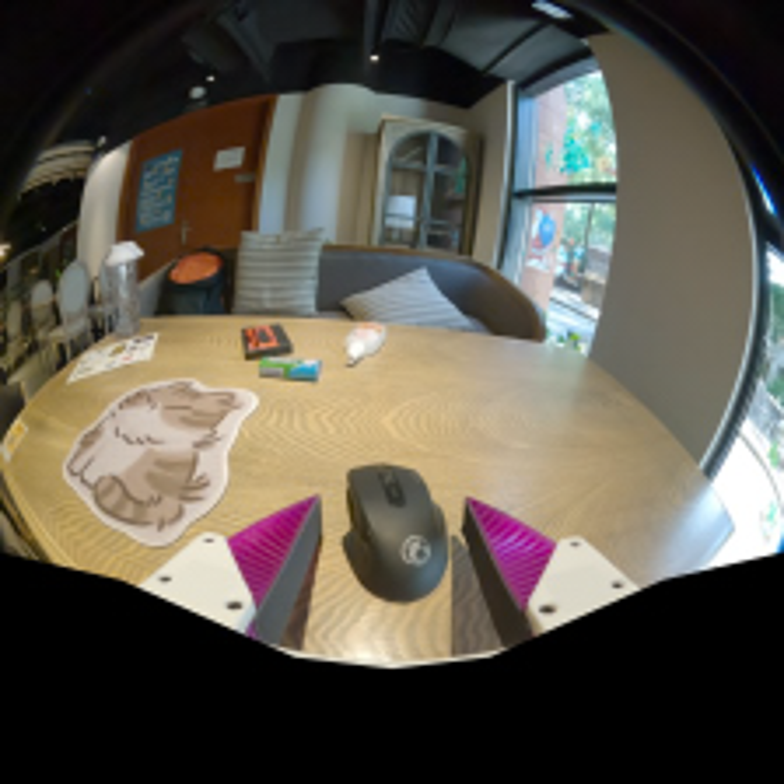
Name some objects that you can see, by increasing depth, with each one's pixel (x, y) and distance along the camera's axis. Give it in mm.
- black computer mouse: [397, 544], 171 mm
- green and blue packet: [299, 369], 397 mm
- black and red box: [260, 341], 477 mm
- black backpack: [211, 295], 1189 mm
- striped pillow: [411, 299], 1295 mm
- striped pillow: [278, 274], 1302 mm
- gray sofa: [481, 292], 1436 mm
- white paper sheet: [225, 159], 1920 mm
- wooden glass cabinet: [425, 197], 2075 mm
- table lamp: [400, 215], 2143 mm

